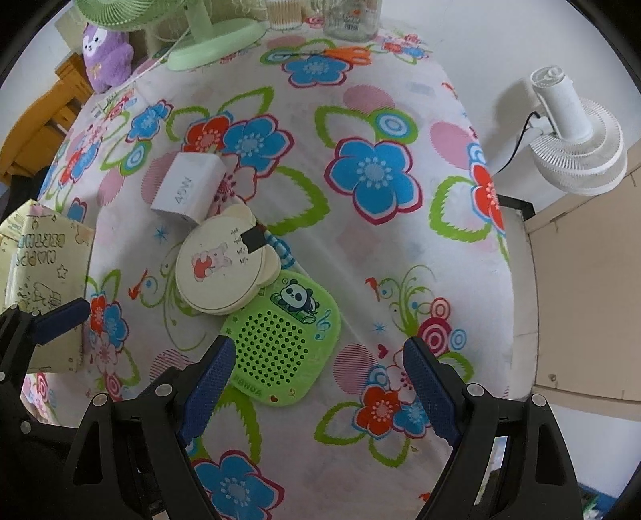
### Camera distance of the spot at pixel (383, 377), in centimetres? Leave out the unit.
15.6

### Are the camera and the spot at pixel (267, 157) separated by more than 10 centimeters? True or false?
true

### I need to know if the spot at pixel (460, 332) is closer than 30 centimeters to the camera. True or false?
true

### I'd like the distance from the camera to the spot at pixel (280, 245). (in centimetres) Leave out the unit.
17.5

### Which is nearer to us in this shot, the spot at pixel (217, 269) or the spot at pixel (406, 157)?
spot at pixel (217, 269)

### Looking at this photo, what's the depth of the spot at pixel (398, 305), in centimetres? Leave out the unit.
16.6

